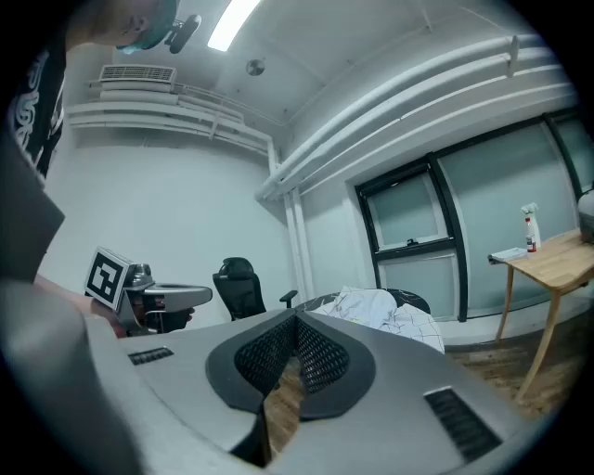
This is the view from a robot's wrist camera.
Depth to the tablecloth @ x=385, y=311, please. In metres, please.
0.475 metres or so.
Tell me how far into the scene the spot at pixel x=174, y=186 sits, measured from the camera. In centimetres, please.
Roughly 125.3 centimetres from the viewpoint.
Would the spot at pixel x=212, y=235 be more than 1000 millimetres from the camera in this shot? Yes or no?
yes
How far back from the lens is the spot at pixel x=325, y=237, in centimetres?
168.5 centimetres or so.
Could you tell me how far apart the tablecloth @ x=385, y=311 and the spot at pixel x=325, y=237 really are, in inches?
That's roughly 48.9 inches.
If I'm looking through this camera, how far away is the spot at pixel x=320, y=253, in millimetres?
The depth is 1734 millimetres.
